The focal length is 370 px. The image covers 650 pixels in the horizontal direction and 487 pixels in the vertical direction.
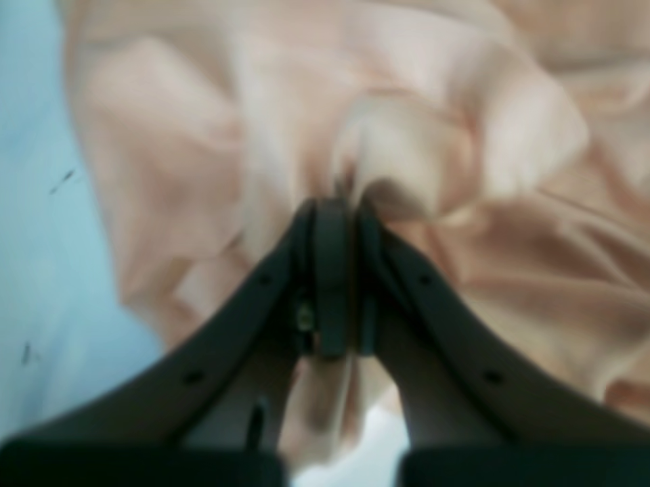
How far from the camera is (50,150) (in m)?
0.282

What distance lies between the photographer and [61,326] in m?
0.262

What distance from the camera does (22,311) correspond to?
27.8cm

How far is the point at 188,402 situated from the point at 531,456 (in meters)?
0.044

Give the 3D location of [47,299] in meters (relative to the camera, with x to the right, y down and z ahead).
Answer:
(-0.194, 0.040, 0.270)

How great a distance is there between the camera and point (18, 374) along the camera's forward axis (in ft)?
0.891

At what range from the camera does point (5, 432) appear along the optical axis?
270mm

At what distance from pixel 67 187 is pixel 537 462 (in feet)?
1.045

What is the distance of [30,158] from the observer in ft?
0.947

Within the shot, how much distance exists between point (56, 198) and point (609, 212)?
33.1 centimetres

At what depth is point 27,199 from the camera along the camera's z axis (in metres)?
0.288

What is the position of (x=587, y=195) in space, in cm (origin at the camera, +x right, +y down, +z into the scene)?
(9.5, -1.8, 12.9)

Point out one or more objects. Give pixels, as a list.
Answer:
- T-shirt [455, 168]

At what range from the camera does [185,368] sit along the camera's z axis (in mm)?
61
